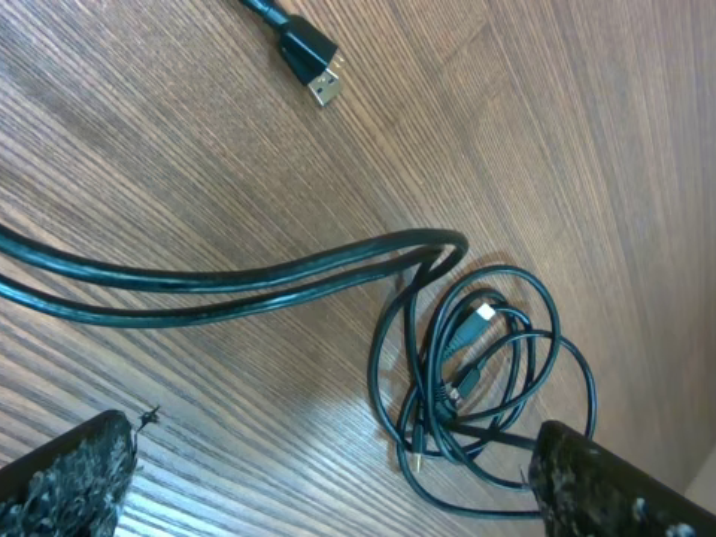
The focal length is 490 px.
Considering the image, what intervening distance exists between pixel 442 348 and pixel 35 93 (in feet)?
0.81

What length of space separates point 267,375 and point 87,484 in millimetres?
165

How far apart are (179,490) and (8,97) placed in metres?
0.18

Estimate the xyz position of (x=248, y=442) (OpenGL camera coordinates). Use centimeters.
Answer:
(-5.7, -9.0, -24.7)

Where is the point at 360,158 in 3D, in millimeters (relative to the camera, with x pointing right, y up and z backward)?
(1, 53, -236)

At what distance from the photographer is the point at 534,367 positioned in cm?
39.1

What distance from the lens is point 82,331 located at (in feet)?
0.60

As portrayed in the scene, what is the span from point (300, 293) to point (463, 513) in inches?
10.58

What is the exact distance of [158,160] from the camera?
0.18m

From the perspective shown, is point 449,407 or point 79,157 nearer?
point 79,157

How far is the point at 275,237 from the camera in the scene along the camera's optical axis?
22.1 cm

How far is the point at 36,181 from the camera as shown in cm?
15.9

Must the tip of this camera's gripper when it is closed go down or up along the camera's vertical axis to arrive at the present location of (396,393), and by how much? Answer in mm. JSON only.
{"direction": "down", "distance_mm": 44}

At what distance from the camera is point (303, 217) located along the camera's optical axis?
0.23 metres

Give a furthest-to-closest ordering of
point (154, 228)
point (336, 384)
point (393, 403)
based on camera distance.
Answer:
point (393, 403) → point (336, 384) → point (154, 228)

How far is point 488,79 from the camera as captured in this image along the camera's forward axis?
27.1cm

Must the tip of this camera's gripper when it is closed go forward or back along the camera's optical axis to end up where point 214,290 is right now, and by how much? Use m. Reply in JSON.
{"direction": "forward", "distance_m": 0.112}

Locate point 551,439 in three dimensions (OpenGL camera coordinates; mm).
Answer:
(36, -32, -92)

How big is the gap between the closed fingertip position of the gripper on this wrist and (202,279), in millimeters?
128

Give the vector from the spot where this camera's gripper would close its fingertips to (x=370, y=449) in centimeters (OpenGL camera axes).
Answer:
(1.2, -8.1, -21.3)

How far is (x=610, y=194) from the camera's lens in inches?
15.34

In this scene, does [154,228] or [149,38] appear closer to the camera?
[149,38]

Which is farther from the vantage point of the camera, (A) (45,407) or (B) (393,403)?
(B) (393,403)

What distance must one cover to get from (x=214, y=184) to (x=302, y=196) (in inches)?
1.67

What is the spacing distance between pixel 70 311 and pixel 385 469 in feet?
0.74

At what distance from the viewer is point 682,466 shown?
78.1 cm

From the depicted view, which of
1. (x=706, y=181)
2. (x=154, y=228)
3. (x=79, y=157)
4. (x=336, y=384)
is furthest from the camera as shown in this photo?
(x=706, y=181)
